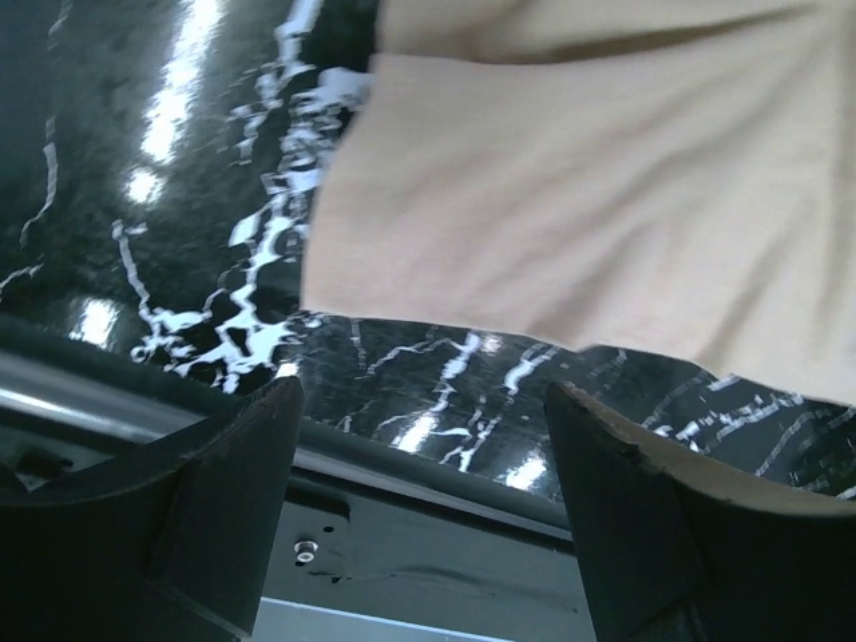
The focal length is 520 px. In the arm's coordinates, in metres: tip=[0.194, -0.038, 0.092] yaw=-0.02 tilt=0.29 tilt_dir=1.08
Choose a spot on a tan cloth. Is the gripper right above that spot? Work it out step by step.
Tan cloth: at (575, 174)
Going straight down, the gripper lands at: (398, 256)
Gap right in the picture ≈ 0.071 m
Gap up in the picture ≈ 0.033 m
Picture right, in the arm's axes = (cos(yaw), sin(yaw)) = (cos(-0.02), sin(-0.02)) = (1.000, -0.020)
Picture up, in the arm's axes = (-sin(yaw), cos(yaw)) = (0.020, 1.000)
Move = gap right × picture right + gap up × picture up = 0.071 × (1.000, -0.020) + 0.033 × (0.020, 1.000) = (0.072, 0.032) m
Goal = tip + move = (0.194, -0.038) + (0.072, 0.032) = (0.266, -0.006) m
Length of the move = √(0.072² + 0.032²) = 0.079 m
Lined up (within 0.02 m)? 0.079 ≥ 0.02, so no
